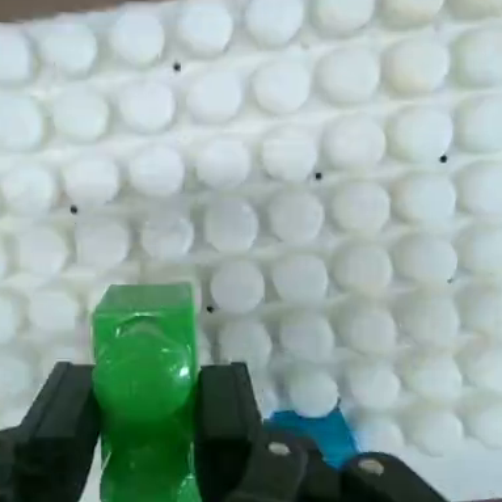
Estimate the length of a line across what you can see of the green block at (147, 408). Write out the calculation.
Physical size ≈ 2.2 cm
Edge pixels: (102, 410), (191, 407)
Size in pixels = √((191 - 102)² + (410 - 407)²) = 89 px
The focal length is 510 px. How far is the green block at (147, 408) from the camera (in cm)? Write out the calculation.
Depth = focal length × physical size / size in pixels = 510 × 2.2 / 89 = 12.6 cm
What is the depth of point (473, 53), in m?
0.227
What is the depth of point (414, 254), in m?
0.248
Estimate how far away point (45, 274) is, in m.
0.254
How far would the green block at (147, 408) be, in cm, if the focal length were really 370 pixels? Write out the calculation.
Depth = focal length × physical size / size in pixels = 370 × 2.2 / 89 = 9.1 cm
